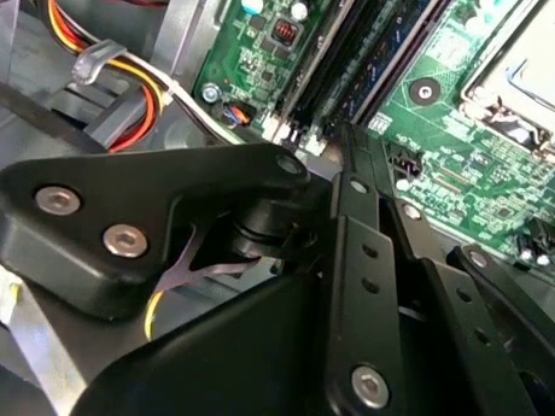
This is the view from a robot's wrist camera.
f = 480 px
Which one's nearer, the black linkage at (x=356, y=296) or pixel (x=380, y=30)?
black linkage at (x=356, y=296)
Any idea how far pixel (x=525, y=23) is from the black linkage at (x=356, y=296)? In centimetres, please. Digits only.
13.1
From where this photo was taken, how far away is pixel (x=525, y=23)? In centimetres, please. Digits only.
15.5
